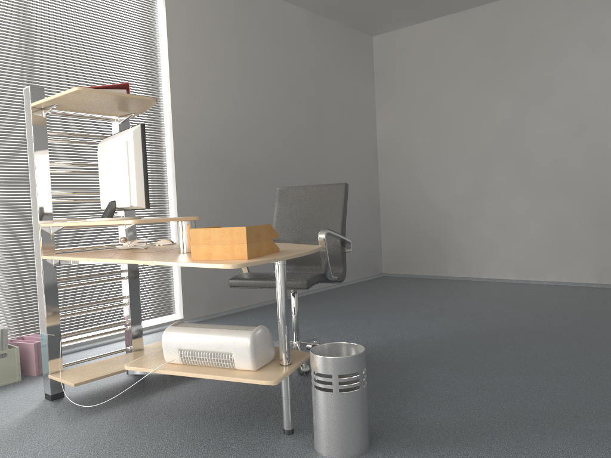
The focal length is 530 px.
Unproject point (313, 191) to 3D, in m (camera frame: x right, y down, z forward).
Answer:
(0.05, -0.23, 3.32)

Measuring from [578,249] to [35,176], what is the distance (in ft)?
15.9

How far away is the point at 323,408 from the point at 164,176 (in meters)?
2.86

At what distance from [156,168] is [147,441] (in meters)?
2.54

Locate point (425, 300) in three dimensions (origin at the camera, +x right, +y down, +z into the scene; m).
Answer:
(1.11, 0.66, 4.88)

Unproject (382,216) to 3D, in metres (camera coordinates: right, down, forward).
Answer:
(0.97, -0.15, 6.65)

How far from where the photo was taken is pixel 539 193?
5447 millimetres

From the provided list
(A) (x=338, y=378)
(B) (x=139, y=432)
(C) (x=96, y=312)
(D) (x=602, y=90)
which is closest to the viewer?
(A) (x=338, y=378)

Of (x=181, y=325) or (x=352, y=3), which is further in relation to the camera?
(x=352, y=3)

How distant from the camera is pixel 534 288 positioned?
5199 millimetres

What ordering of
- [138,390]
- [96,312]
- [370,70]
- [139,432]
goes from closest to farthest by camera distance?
1. [139,432]
2. [138,390]
3. [96,312]
4. [370,70]

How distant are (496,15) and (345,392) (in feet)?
16.6

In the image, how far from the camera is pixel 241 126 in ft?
15.9

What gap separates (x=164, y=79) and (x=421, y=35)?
3.29 m

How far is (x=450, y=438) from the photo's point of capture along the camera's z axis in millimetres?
2019

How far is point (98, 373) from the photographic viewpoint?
2608 millimetres

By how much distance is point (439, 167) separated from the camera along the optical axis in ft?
20.1

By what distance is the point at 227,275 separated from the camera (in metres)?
4.69

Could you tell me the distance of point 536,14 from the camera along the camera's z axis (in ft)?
17.6

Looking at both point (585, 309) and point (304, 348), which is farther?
point (585, 309)

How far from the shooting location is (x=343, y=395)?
6.20 ft

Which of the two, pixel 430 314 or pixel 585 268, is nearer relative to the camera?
pixel 430 314

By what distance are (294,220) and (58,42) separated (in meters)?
2.06
